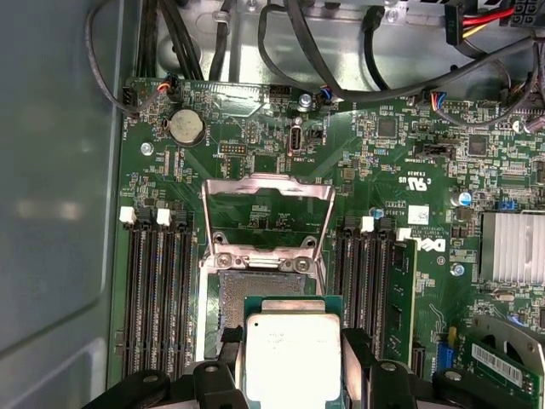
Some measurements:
The cpu cover @ <266, 181> lies at a distance from pixel <49, 304> of about 11.1 centimetres.
Relative to the camera, the cpu cover @ <266, 181> sits at a depth of 15.2 centimetres.
Pixel <258, 282> sits 20.0 centimetres from the camera.
Between pixel <49, 304> and pixel <416, 144>, the one closer to the camera is pixel <49, 304>.
The distance between the lens and pixel <275, 170> is 20.6 centimetres.
